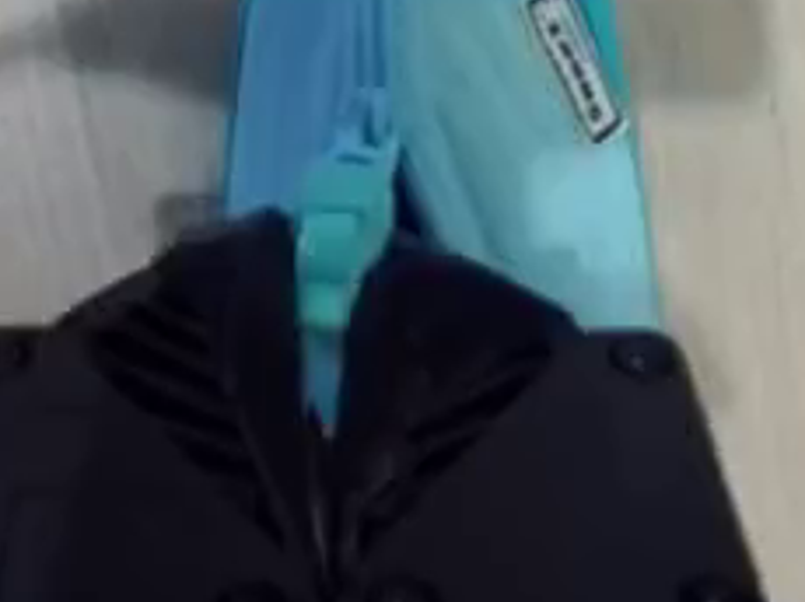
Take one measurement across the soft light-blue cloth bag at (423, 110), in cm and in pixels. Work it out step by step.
True span ~ 8.6 cm
Opposite edges: (228, 141), (625, 78)
Apparent span = sqrt((625 - 228)**2 + (141 - 78)**2) = 402 px
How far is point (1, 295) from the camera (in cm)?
31.2
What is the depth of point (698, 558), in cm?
11.4
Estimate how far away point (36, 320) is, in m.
0.313
